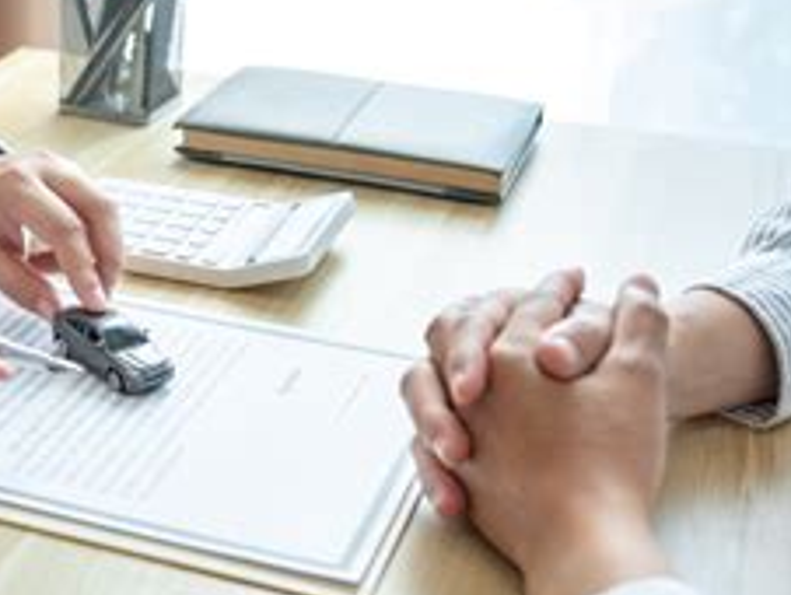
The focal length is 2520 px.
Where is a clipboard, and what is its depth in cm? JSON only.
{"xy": [152, 435], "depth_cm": 104.7}
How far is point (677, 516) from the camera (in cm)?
101.2
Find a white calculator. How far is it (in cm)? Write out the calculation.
Pixel: (225, 232)
Edge pixels: (124, 229), (334, 239)
Size in the image = sqrt((334 - 124)**2 + (239 - 229)**2) = 210 px
Physical size ~ 10.1 cm
Distance = focal length * physical size / size in the image = 2520 * 10.1 / 210 = 121.2 cm
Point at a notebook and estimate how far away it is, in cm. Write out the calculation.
Pixel: (365, 131)
Edge pixels: (183, 117), (530, 148)
Size in the image = sqrt((530 - 183)**2 + (148 - 117)**2) = 348 px
Physical size ~ 18.5 cm
Distance = focal length * physical size / size in the image = 2520 * 18.5 / 348 = 134.0 cm
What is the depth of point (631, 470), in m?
0.99
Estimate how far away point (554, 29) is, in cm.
173.1
